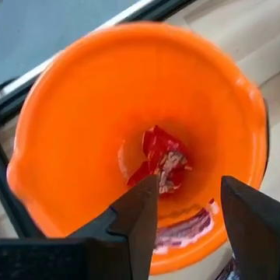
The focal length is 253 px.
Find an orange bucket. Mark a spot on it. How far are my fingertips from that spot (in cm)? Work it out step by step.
Where the fingertips would meet: at (190, 186), depth ≈ 11.0 cm
Orange bucket: at (88, 117), depth ≈ 22.5 cm
Forward = object depth − fingertip depth = 22.5 − 11.0 = 11.5 cm
Right of the fingertips ≈ -8.1 cm
Down from the fingertips ≈ -4.2 cm
Distance = √(forward² + right² + down²) = √(11.5² + (-8.1)² + (-4.2)²) = 14.7 cm
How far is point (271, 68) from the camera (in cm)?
29.9
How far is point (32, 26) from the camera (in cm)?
127.1
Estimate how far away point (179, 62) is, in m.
0.194
